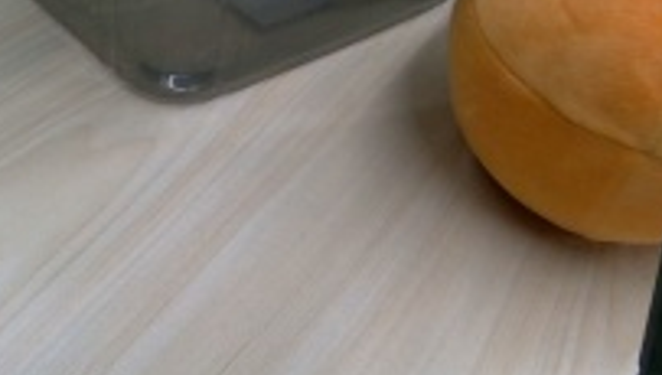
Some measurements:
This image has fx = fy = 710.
What's the depth to the spot at pixel x=291, y=17? (Unit: centimetres)
about 27.3 cm
What's the distance from my viewpoint to the spot at pixel x=657, y=164? (Unit: centimetres)
about 20.5 cm
dist the spot at pixel x=14, y=174 to the spot at pixel x=210, y=366? (Unit: centimetres)
about 9.4 cm
